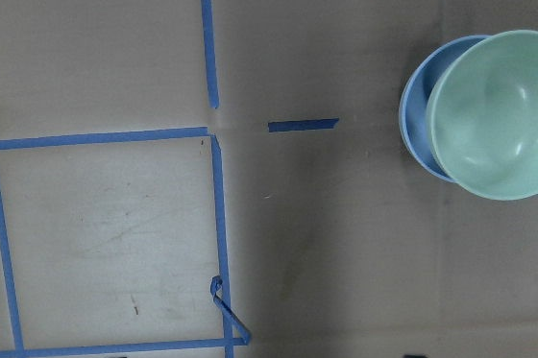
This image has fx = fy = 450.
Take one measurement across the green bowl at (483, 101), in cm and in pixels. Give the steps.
Physical size ~ 13.5 cm
Edge pixels: (482, 40), (482, 196)
Size in pixels = 196 - 40 = 156 px
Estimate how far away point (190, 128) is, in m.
0.46
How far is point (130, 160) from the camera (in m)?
0.47
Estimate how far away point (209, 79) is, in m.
0.45
